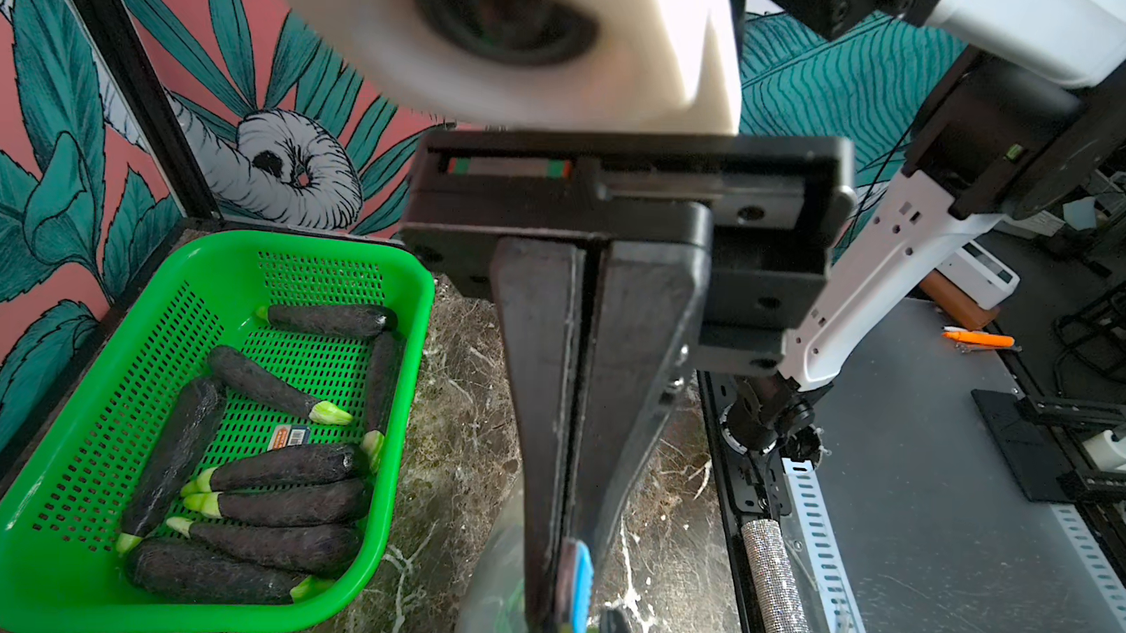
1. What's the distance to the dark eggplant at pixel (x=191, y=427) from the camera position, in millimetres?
The dark eggplant at pixel (x=191, y=427) sits about 457 mm away.
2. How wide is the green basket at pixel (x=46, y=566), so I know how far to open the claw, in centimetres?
Something like 27.5 cm.
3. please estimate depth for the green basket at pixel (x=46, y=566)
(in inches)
13.8 in, roughly.
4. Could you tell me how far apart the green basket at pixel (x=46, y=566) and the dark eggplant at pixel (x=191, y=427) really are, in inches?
Roughly 5.4 in.
